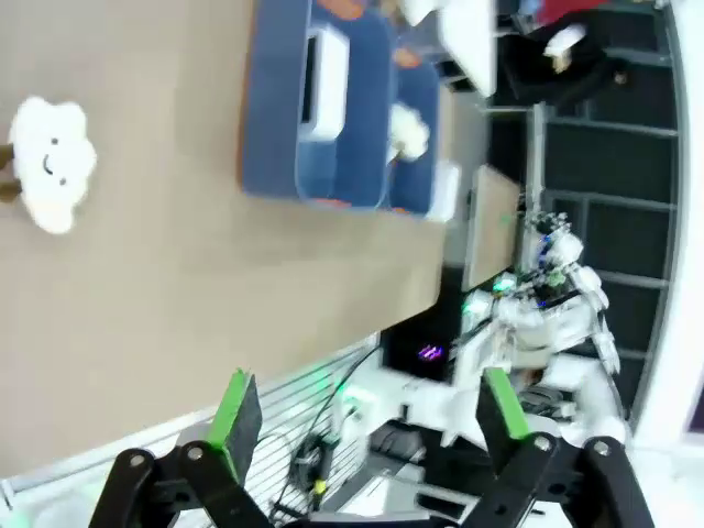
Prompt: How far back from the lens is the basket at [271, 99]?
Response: Maybe 396 mm.

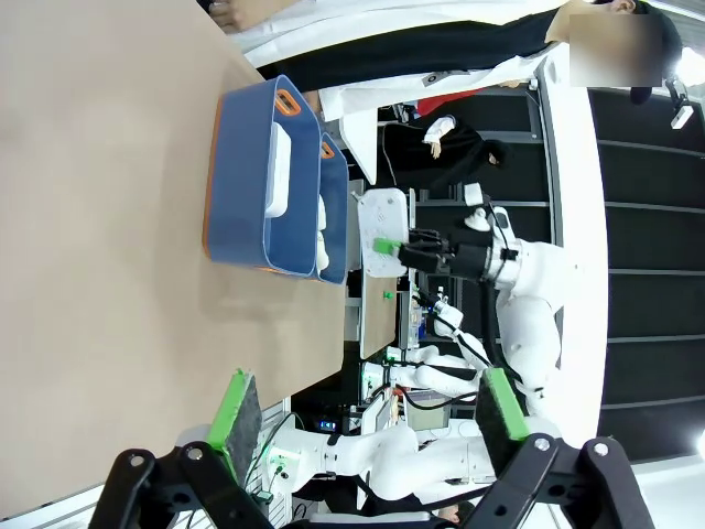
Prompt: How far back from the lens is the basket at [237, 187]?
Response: Maybe 493 mm.

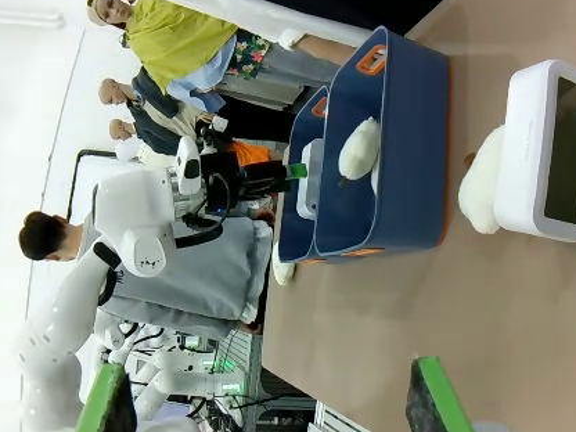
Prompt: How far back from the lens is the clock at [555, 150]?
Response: Maybe 336 mm.

